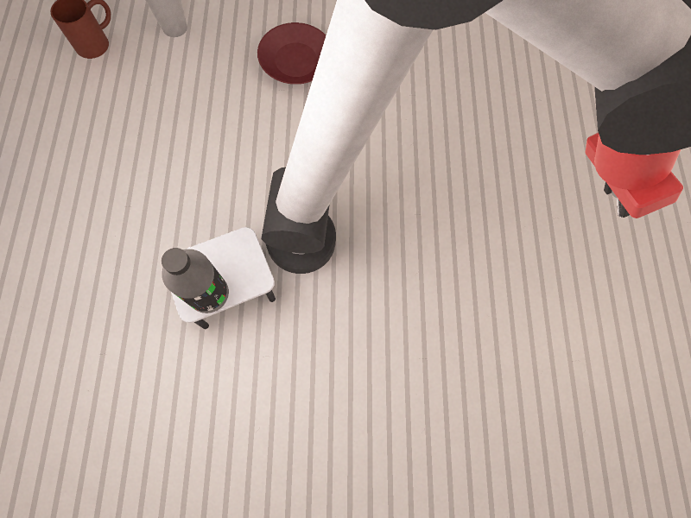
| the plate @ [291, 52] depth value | 948 millimetres |
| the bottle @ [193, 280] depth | 561 millimetres |
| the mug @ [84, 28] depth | 863 millimetres |
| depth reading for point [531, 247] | 843 millimetres |
